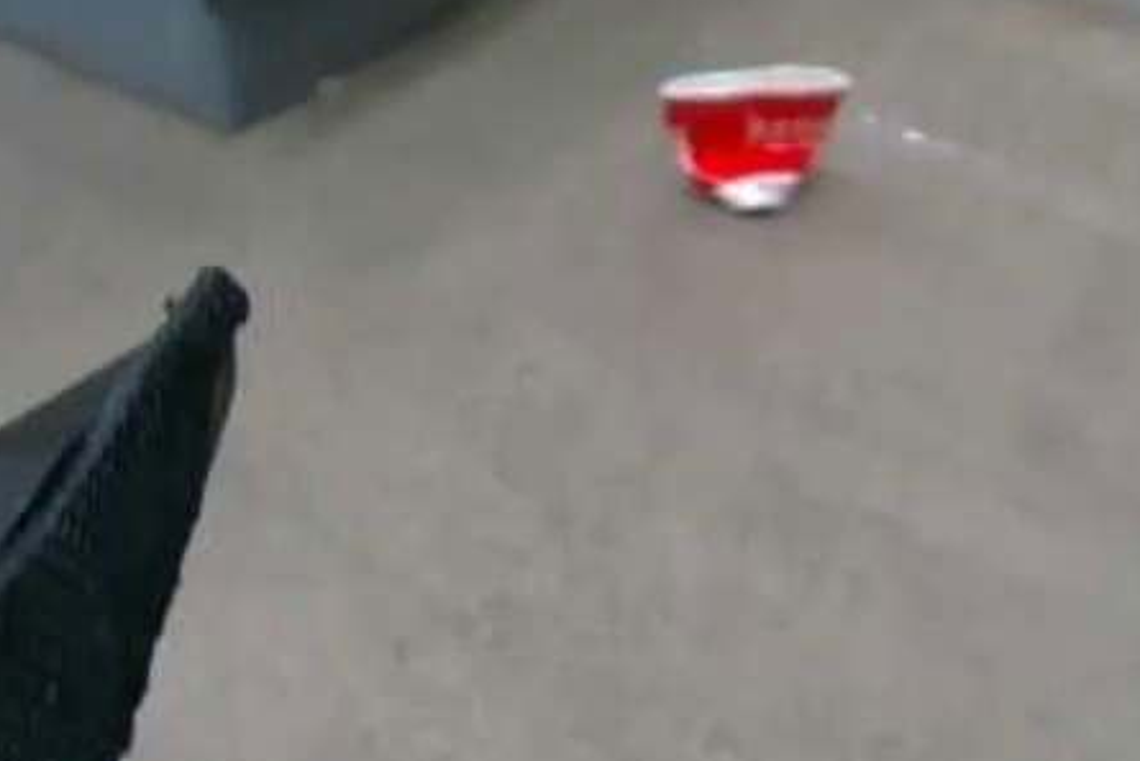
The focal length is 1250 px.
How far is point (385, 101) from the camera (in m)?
1.196
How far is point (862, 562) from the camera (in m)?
0.769
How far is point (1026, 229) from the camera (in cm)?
105.8
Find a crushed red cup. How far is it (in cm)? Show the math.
Pixel: (754, 129)
Opposite edges: (672, 139), (826, 139)
Span in the image = 826 - 672 = 154 px
True span ≈ 12.9 cm
Distance from the camera = focal length · true span / span in the image = 1250 · 12.9 / 154 = 104.7 cm
